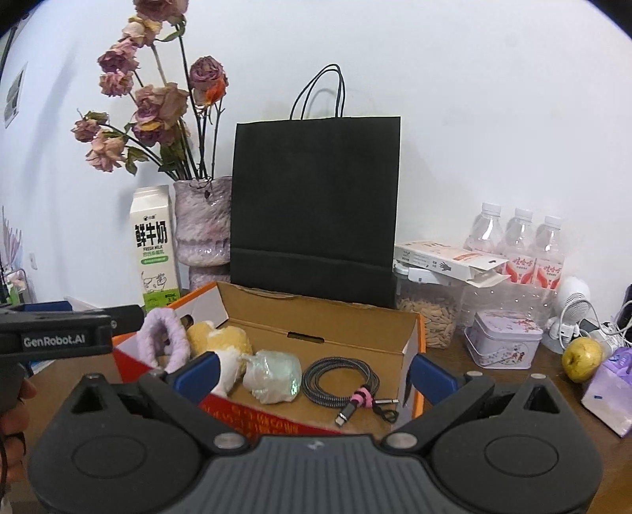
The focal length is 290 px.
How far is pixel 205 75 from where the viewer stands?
0.967 ft

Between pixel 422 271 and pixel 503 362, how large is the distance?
185 millimetres

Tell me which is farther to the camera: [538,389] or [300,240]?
[300,240]

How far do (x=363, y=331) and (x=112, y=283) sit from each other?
2.543ft

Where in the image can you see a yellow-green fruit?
(583, 358)

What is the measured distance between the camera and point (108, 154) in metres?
0.34

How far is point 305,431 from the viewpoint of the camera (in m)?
0.20

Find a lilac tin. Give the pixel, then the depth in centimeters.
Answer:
(508, 340), 34.4 centimeters

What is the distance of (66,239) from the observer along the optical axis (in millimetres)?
770

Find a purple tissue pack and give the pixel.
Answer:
(610,390)

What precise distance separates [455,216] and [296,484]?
0.49 meters

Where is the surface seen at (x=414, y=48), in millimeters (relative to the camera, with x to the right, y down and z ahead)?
(166, -401, 357)

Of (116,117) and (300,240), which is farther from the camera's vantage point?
(116,117)

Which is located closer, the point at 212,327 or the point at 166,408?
the point at 166,408

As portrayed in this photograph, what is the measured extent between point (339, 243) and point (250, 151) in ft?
0.63

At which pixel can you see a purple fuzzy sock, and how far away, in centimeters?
[160,336], 30.2 centimeters

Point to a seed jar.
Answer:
(429, 312)

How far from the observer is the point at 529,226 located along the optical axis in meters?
0.39

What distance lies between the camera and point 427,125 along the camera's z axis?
40.5cm

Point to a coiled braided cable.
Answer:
(340, 376)

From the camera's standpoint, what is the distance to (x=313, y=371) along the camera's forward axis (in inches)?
13.90

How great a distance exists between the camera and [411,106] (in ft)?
1.31

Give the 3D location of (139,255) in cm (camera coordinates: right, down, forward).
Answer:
(-30.9, -5.2, 44.2)
